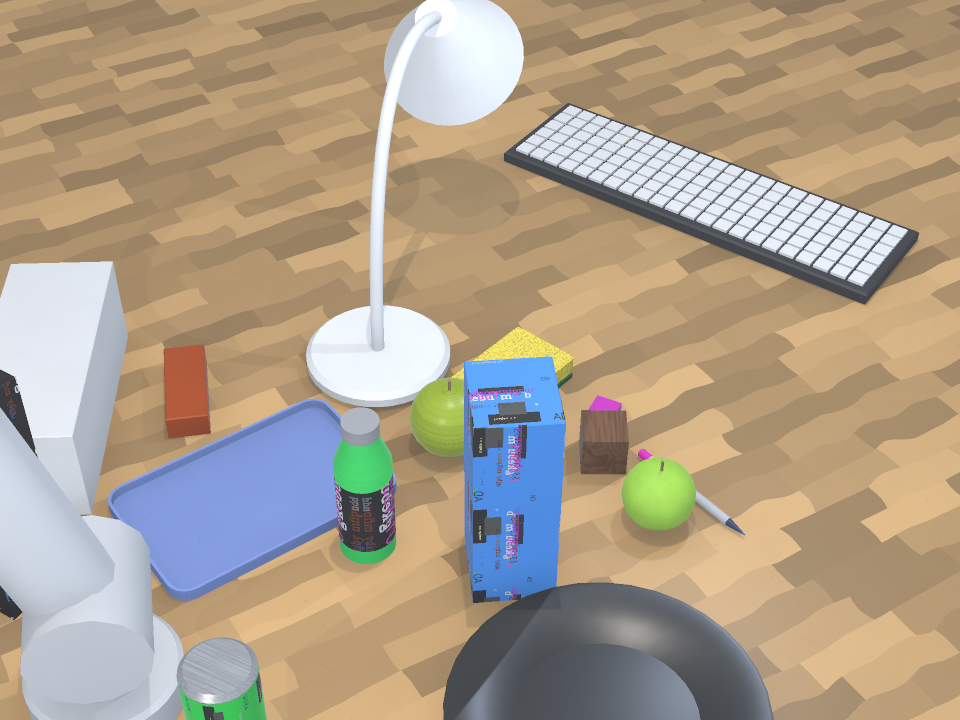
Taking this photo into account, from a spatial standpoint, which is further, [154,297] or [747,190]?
[747,190]

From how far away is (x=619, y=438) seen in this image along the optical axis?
125.7 cm

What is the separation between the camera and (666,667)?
112.1cm

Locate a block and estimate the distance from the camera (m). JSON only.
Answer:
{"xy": [603, 442], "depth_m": 1.254}

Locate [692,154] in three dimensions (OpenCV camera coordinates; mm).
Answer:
(235, -227, 1625)

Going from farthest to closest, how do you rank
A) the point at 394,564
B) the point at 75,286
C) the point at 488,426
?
the point at 75,286
the point at 394,564
the point at 488,426

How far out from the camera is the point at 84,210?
1.570 meters

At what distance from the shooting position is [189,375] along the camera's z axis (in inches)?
52.65

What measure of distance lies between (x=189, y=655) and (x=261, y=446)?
352 millimetres

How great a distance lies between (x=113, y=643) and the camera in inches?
39.19

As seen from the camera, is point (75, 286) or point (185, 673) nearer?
point (185, 673)

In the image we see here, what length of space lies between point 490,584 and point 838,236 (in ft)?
1.935

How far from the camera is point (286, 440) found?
4.281ft

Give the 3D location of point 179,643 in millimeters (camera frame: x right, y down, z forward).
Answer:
(-225, 212, 1100)

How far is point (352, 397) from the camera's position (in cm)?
133.2

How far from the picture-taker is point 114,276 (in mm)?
1358

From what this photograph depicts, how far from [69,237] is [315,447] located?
421 mm

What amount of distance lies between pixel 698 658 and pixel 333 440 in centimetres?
38.3

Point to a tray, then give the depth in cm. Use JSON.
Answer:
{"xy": [236, 500], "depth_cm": 125.0}
